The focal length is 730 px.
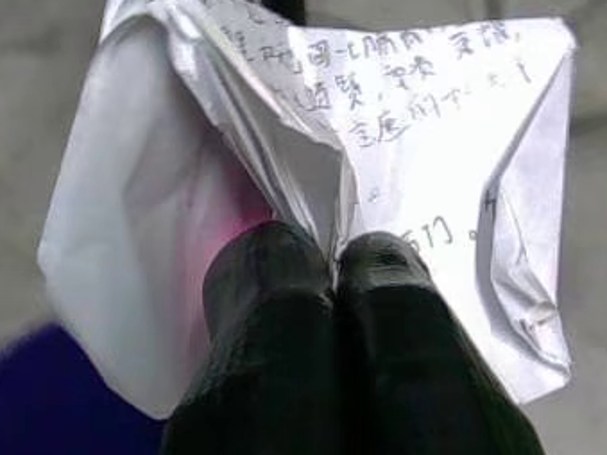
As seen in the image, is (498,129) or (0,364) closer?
(498,129)

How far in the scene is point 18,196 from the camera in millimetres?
864

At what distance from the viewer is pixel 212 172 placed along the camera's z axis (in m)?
0.11

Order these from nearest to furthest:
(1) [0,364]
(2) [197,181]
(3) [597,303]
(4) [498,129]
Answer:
(2) [197,181] → (4) [498,129] → (1) [0,364] → (3) [597,303]

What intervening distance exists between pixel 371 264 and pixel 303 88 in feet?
0.14

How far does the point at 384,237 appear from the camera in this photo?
0.330 ft

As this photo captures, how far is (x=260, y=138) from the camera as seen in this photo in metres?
0.10

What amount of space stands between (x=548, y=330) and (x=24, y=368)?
1.389 feet

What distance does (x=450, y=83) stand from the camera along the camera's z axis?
0.431ft

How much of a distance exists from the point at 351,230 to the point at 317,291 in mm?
36

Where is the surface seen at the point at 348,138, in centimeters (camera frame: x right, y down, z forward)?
(0.7, -1.4, 12.0)

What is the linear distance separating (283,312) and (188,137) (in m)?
0.04

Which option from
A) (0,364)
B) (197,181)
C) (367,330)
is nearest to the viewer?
(367,330)

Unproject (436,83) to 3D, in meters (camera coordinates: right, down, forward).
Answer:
(0.023, -0.025, 0.130)

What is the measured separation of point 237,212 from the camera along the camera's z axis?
0.352 feet

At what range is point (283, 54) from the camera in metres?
0.12

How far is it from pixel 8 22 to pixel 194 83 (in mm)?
1013

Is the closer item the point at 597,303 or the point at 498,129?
the point at 498,129

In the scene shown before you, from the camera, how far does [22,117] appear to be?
0.91m

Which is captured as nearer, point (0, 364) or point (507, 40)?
point (507, 40)

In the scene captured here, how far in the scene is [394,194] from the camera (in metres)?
0.12

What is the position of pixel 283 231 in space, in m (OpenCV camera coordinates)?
(-0.003, 0.001, 0.093)
